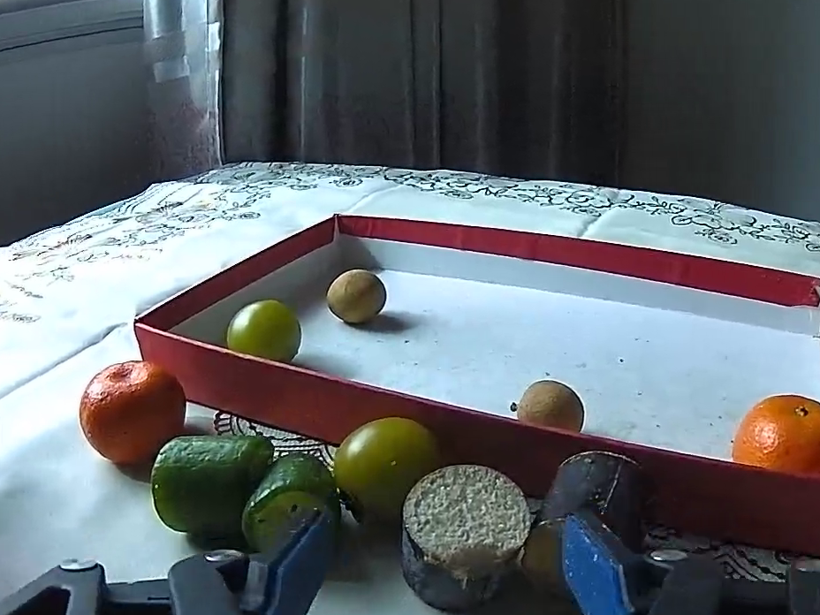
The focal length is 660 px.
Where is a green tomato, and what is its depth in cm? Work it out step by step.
Pixel: (262, 329)
Opposite edges: (231, 321), (300, 335)
Size in pixels = sqrt((300 - 231)**2 + (335 - 321)**2) = 70 px
Actual size ~ 3.3 cm
Depth = focal length * actual size / size in pixels = 660 * 3.3 / 70 = 31.1 cm
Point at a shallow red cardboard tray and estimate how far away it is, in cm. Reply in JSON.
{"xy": [699, 496], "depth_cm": 20.2}
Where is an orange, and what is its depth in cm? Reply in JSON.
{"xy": [134, 404], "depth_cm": 23.4}
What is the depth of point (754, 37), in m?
1.01
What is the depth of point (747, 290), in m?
0.34
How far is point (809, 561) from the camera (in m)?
0.19
